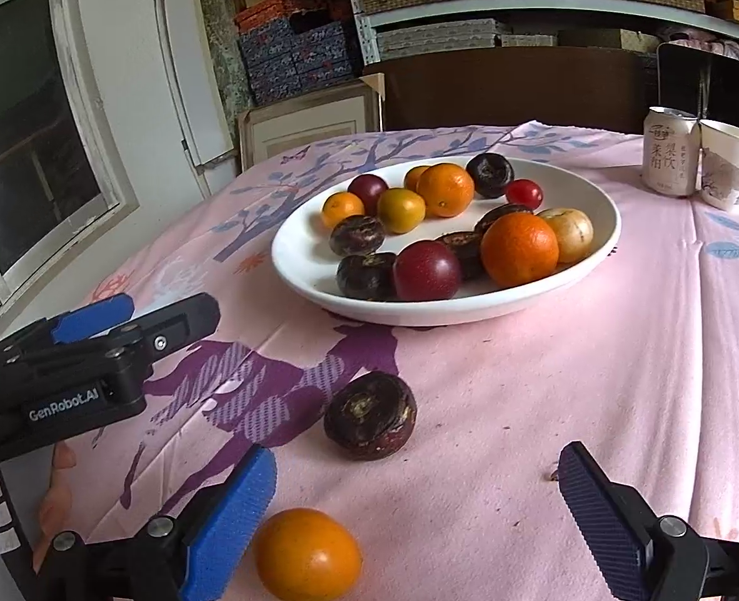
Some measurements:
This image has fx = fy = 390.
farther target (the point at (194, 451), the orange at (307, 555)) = the point at (194, 451)
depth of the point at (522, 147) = 46.0 centimeters
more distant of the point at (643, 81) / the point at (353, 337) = the point at (643, 81)
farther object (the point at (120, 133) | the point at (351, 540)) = the point at (120, 133)
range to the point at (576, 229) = 20.7 centimeters
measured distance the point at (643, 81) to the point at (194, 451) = 124.8 centimeters
